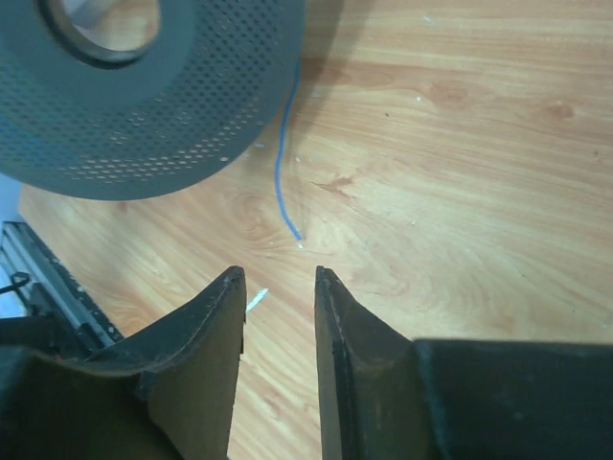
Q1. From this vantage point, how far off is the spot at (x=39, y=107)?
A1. 187 millimetres

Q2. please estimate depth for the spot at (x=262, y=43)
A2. 200 millimetres

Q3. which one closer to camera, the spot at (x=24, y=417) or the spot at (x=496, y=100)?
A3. The spot at (x=24, y=417)

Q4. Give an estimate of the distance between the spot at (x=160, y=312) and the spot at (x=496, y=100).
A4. 297 millimetres

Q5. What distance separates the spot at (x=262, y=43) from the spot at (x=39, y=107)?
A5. 110 millimetres

